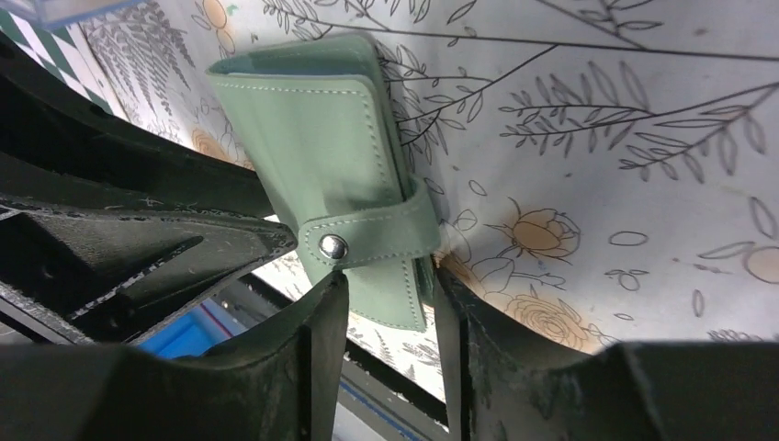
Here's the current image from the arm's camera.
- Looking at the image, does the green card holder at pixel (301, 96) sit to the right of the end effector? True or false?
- false
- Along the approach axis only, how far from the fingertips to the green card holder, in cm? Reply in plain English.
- The green card holder is 1.8 cm ahead.
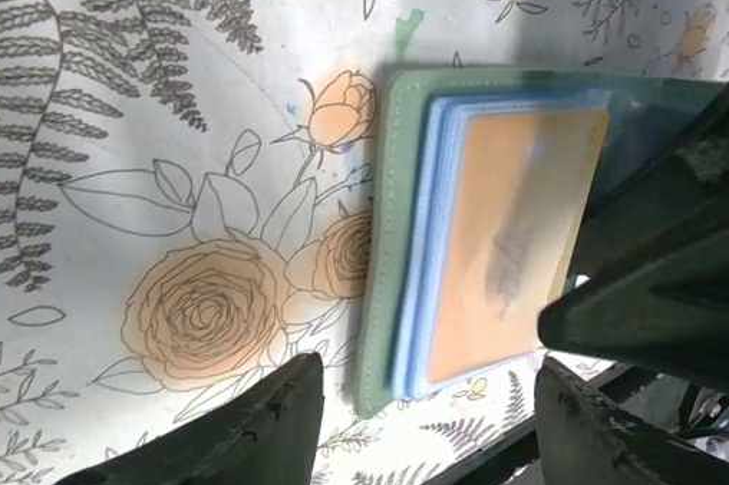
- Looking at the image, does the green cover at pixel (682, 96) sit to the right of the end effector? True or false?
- true
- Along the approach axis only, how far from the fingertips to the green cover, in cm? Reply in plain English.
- The green cover is 9.8 cm ahead.
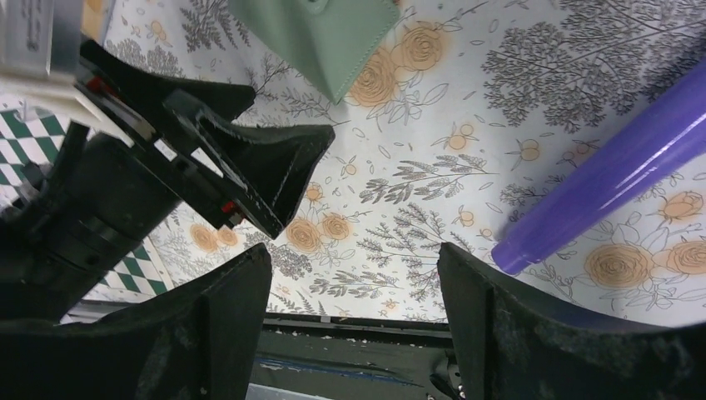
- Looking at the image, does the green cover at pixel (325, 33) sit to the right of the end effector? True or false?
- false
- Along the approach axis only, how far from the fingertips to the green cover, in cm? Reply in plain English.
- The green cover is 15.9 cm ahead.
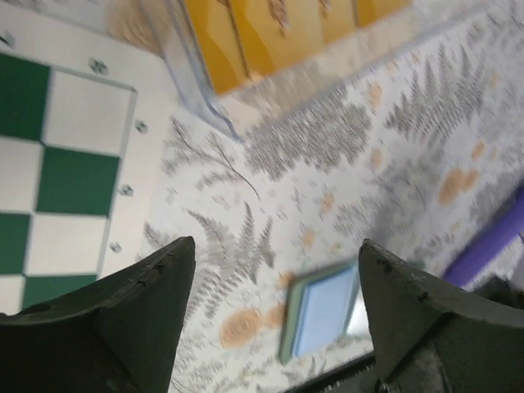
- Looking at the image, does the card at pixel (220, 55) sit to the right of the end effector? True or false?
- false
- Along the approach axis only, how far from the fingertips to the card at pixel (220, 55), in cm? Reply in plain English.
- The card at pixel (220, 55) is 11.0 cm ahead.
